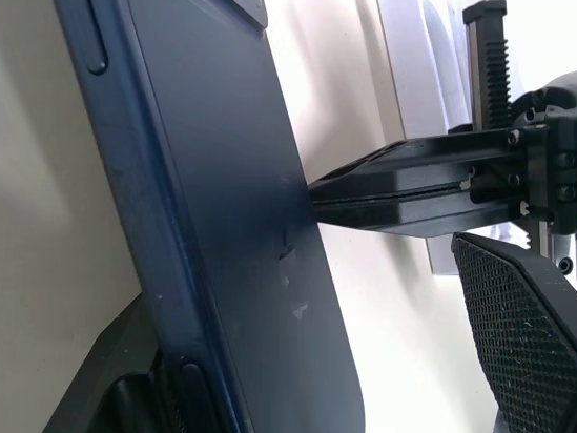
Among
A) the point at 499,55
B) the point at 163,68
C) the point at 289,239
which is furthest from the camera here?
the point at 499,55

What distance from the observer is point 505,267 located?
2.99 inches

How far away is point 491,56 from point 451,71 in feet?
0.401

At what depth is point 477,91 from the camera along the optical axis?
148 millimetres

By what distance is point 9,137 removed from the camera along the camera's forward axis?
0.235 ft

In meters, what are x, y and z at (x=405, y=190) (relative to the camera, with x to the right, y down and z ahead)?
(0.034, -0.008, 0.119)

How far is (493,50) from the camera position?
14.3cm

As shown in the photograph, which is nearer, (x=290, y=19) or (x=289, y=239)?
(x=289, y=239)

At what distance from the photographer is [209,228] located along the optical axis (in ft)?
0.221

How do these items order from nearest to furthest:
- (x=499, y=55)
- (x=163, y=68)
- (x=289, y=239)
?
(x=163, y=68) → (x=289, y=239) → (x=499, y=55)

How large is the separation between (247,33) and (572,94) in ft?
0.358

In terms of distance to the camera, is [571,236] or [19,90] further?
[571,236]

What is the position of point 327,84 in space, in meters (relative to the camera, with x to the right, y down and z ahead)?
(0.016, -0.054, 0.167)

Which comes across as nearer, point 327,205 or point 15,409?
point 15,409

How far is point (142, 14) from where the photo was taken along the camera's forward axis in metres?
0.062

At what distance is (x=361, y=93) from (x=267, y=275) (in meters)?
0.132

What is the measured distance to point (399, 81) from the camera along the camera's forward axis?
0.722ft

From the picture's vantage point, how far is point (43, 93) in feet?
0.251

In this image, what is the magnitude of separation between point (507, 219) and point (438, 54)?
155 mm

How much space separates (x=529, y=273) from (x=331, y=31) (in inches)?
5.49

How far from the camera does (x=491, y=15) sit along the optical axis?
0.141 metres

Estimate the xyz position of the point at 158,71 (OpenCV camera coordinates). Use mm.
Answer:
(-20, -22, 63)
